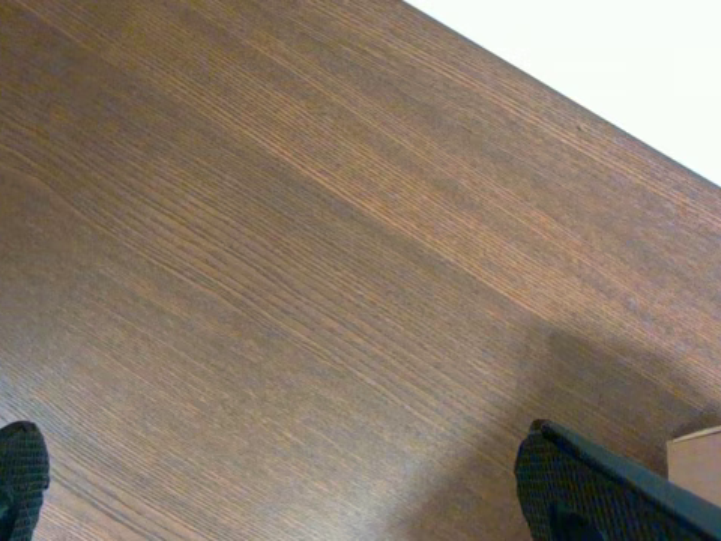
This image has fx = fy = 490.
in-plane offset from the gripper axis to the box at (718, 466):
right: 27.5 centimetres, down: 17.7 centimetres
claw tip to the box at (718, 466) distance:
36.1 centimetres
